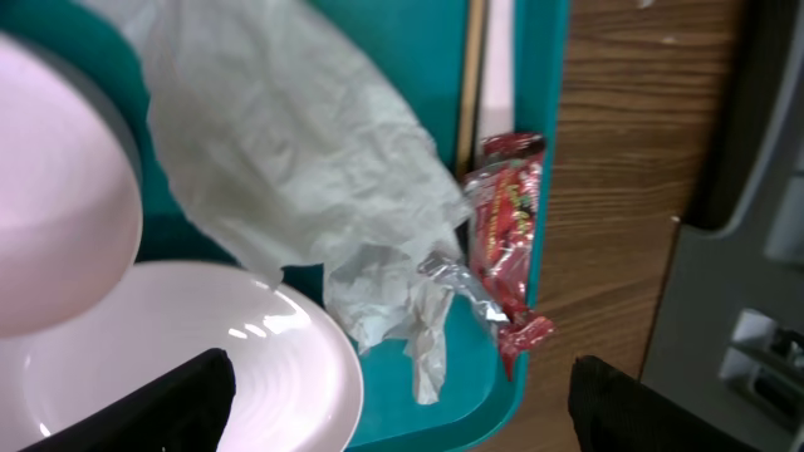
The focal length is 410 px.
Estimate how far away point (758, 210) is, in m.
0.233
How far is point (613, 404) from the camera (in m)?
0.077
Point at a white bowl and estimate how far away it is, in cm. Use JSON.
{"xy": [70, 205], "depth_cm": 18.1}
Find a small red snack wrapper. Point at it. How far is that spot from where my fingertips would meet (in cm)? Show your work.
Where the fingertips would meet: pixel (399, 372), depth ≈ 9.5 cm
Small red snack wrapper: pixel (504, 183), depth ≈ 21.5 cm
Ahead = object depth - fingertip depth = 21.5 - 9.5 = 12.0 cm
Right of the fingertips ≈ 5.4 cm
Down from the fingertips ≈ -5.7 cm
Distance = √(ahead² + right² + down²) = √(12.0² + 5.4² + (-5.7)²) = 14.3 cm
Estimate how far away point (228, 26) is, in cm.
13.0
